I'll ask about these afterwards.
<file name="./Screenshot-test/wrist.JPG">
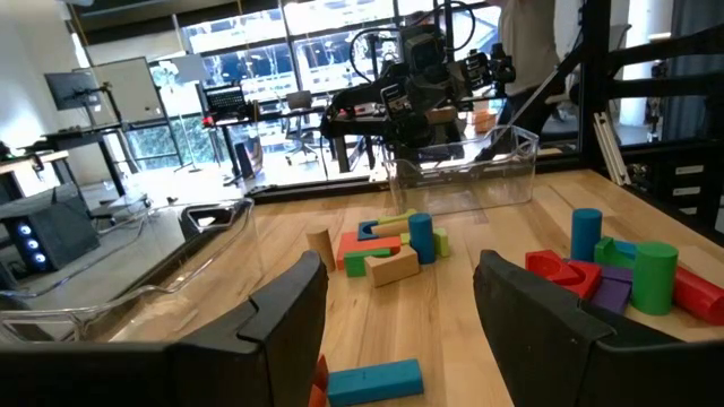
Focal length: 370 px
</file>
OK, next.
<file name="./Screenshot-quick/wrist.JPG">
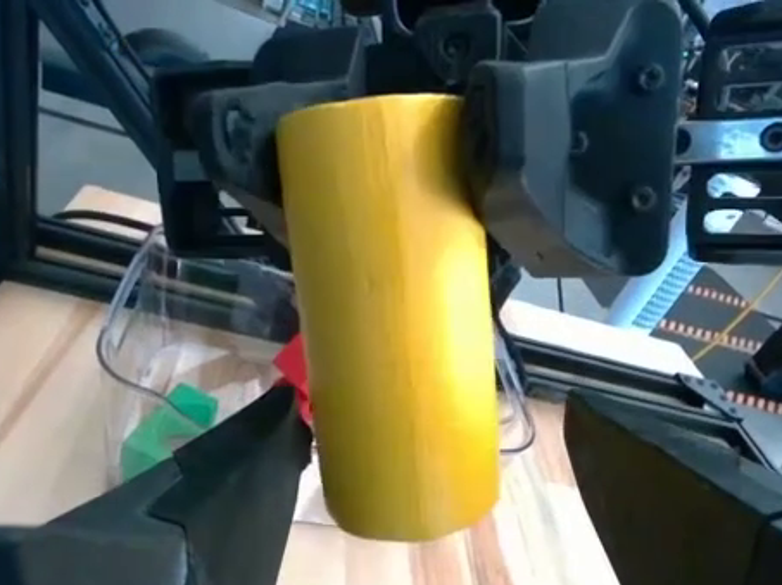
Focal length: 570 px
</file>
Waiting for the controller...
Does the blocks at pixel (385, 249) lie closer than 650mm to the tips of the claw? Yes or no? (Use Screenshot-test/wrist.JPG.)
Yes.
